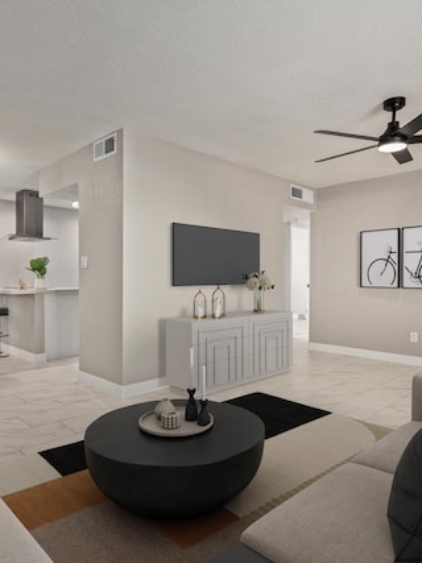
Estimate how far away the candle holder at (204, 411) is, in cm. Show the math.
Edge pixels: (204, 399), (204, 426)
Physical size ≈ 14.9 cm
Size in the image = 426 − 399 = 27 px
Focal length ≈ 410 px
Distance from the camera = focal length × physical size / size in the image = 410 × 14.9 / 27 = 226.3 cm
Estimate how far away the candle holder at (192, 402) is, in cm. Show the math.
Edge pixels: (191, 388), (191, 421)
Physical size ≈ 18.9 cm
Size in the image = 421 − 388 = 33 px
Distance from the camera = focal length × physical size / size in the image = 410 × 18.9 / 33 = 234.8 cm
